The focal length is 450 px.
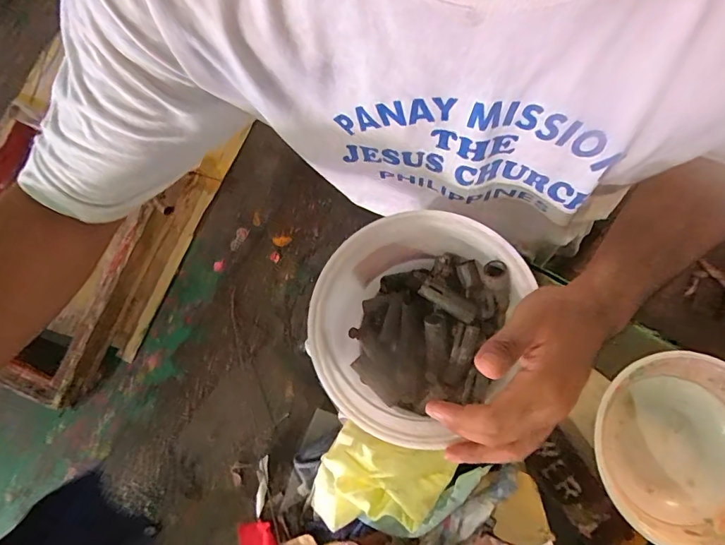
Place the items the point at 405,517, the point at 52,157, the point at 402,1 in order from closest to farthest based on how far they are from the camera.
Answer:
1. the point at 402,1
2. the point at 52,157
3. the point at 405,517

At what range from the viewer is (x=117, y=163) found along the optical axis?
334 mm

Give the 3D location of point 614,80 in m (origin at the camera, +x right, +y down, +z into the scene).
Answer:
(0.140, -0.106, 0.248)

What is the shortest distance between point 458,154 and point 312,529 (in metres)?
0.420

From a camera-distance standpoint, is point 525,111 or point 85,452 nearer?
point 525,111

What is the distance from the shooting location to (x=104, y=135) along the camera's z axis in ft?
1.030

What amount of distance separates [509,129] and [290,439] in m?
0.424

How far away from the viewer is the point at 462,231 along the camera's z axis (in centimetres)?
40.6

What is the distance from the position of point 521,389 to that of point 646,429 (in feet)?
1.063

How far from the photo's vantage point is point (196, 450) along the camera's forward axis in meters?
0.546

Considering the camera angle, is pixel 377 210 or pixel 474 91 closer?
pixel 474 91

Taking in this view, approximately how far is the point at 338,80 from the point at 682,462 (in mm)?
558

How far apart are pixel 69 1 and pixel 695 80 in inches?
14.22

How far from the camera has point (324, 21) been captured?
24.8 centimetres

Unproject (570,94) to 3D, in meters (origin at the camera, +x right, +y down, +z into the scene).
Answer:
(0.124, -0.106, 0.266)

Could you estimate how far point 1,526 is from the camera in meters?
0.526

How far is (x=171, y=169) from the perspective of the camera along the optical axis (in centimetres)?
36.9

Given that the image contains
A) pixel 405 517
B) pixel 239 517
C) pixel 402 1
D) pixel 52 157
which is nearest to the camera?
pixel 402 1

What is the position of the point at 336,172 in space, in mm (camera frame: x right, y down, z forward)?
(-26, -101, 454)

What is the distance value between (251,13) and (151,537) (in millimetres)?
554

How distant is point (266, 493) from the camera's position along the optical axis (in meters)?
0.523

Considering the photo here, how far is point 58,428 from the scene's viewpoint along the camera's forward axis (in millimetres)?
549

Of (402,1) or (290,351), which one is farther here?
(290,351)
